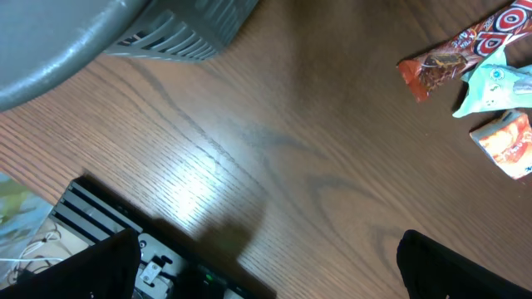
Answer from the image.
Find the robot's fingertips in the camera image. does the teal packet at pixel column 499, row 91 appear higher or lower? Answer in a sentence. In the camera image, the teal packet at pixel column 499, row 91 appears higher than the robot's fingertips.
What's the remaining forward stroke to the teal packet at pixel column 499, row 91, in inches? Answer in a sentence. The forward distance from the fingertips along the approach axis to the teal packet at pixel column 499, row 91 is 8.3 inches.
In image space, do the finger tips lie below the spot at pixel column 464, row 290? No.
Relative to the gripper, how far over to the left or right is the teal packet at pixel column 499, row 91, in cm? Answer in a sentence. I need to move sideways to line up with the teal packet at pixel column 499, row 91, and the move is 24.6 centimetres to the right.
